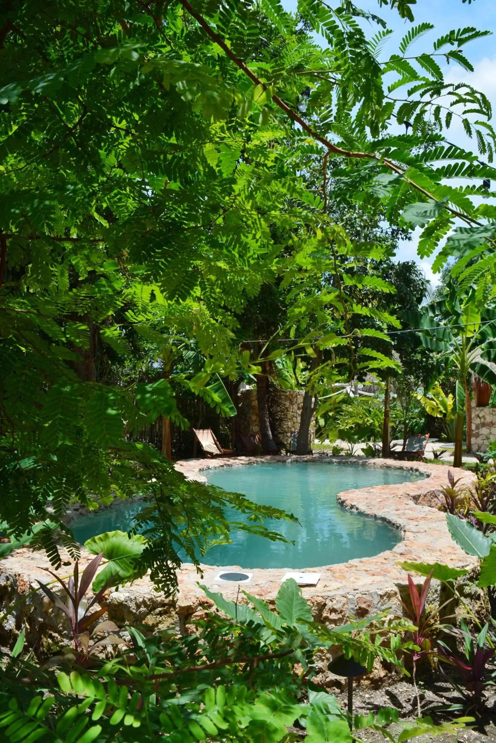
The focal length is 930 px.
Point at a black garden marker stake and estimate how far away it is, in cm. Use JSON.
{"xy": [350, 675], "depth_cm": 449.3}
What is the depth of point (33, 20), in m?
3.54
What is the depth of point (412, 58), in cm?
358.3
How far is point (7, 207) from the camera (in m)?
3.48
